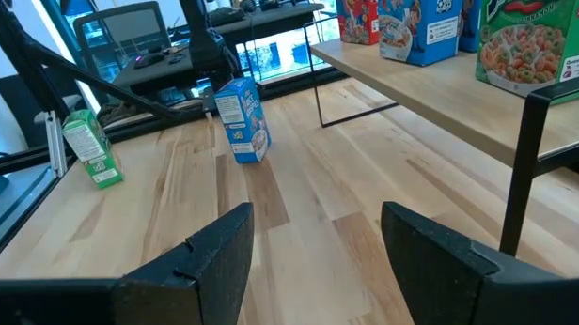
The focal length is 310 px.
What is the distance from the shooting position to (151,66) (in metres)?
1.161

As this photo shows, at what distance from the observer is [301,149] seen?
51.5 cm

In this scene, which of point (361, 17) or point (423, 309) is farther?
point (361, 17)

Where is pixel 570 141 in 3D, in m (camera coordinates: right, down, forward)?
(0.145, -0.011, 0.155)

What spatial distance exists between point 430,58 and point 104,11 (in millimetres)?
1832

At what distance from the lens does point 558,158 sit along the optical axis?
0.152 m

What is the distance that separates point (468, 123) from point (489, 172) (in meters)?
0.222

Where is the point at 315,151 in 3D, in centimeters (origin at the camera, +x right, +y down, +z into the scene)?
(4.3, -1.8, 49.9)

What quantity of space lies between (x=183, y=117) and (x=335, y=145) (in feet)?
1.367

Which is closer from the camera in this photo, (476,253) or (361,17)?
(476,253)

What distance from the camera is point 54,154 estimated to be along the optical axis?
64.3cm

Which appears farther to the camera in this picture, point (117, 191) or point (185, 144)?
point (185, 144)

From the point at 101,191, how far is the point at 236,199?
0.276 metres

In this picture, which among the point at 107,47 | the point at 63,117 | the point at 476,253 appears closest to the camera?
the point at 476,253

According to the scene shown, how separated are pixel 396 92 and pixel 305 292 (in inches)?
7.83

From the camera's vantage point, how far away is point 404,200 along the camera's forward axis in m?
0.359

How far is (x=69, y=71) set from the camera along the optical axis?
64.0cm

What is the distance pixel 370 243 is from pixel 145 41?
1.752 meters

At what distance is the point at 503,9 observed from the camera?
201mm

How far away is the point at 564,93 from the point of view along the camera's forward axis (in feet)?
0.442

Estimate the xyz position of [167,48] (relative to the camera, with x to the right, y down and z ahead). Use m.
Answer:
(-0.566, -0.532, 1.418)

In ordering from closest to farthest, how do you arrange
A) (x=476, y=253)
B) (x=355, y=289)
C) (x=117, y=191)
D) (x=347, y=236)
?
(x=476, y=253), (x=355, y=289), (x=347, y=236), (x=117, y=191)

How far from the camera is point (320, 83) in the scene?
783 millimetres
